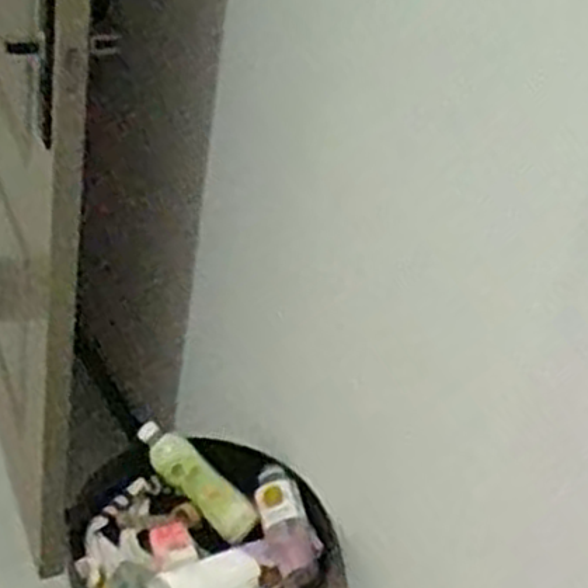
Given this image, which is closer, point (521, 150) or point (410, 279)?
point (521, 150)

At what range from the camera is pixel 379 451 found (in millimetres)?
1880

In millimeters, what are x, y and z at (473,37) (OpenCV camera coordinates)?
(257, -367, 1462)

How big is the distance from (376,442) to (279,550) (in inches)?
22.17

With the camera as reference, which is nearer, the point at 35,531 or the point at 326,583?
the point at 326,583

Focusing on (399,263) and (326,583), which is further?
(399,263)

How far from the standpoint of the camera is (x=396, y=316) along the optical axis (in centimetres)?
181.2

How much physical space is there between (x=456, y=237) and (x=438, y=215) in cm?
4.8

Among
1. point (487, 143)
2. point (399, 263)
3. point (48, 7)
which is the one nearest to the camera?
point (48, 7)

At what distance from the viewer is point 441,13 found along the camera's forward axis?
1463 millimetres

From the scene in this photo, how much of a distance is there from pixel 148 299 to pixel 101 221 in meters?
0.154

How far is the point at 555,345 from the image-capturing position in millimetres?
1742

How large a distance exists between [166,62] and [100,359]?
21.86 inches

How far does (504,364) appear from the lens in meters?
1.769

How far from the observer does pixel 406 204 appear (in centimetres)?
171.4

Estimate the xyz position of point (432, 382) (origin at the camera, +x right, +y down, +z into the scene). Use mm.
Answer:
(242, 152, 1837)

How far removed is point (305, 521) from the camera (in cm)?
136.6

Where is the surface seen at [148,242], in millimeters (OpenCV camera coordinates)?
(-215, -76, 1522)

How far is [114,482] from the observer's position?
4.574ft

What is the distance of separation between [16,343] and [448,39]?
0.881 meters

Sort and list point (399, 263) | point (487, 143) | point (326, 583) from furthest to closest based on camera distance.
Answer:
point (399, 263) → point (487, 143) → point (326, 583)

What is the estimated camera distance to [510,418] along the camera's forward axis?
6.001 ft

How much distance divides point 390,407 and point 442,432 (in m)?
0.101
